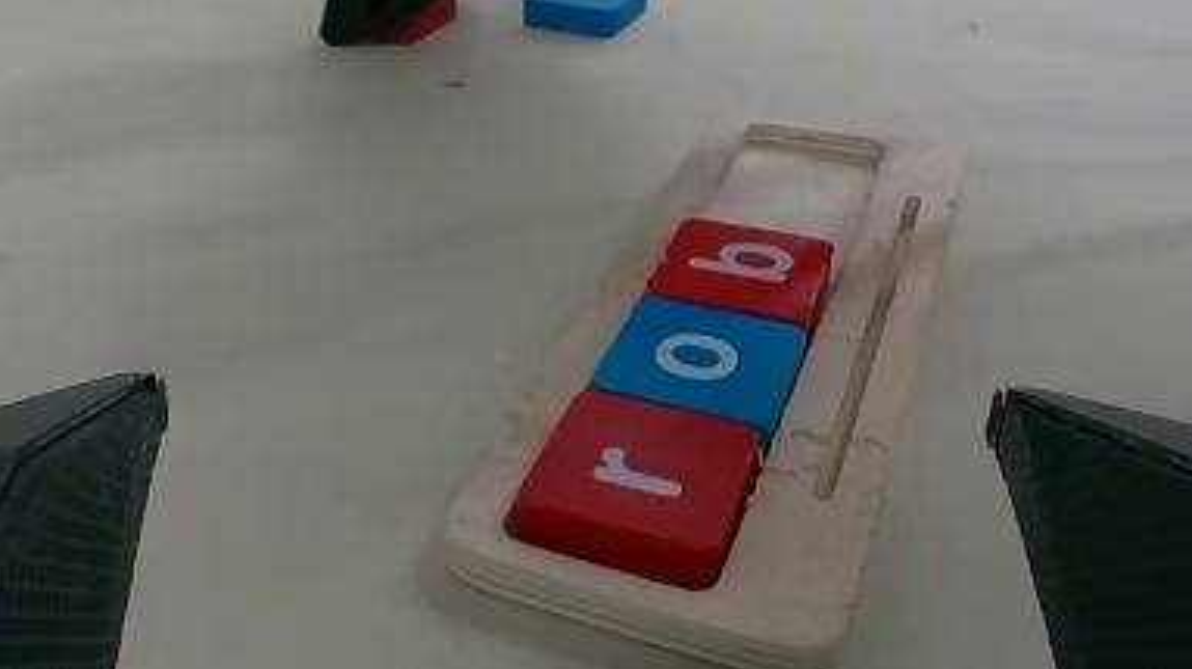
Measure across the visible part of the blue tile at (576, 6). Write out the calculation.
Physical span: about 4.2 cm
Opposite edges: (524, 6), (645, 6)
Apparent span = 645 - 524 = 121 px
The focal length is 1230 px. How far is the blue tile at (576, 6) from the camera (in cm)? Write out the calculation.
Distance from the camera = focal length * physical span / apparent span = 1230 * 4.2 / 121 = 42.7 cm
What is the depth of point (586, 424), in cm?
22.0
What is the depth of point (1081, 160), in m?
0.334
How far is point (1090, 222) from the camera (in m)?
0.307
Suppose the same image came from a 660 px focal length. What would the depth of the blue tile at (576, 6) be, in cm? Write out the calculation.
Distance from the camera = focal length * physical span / apparent span = 660 * 4.2 / 121 = 22.9 cm
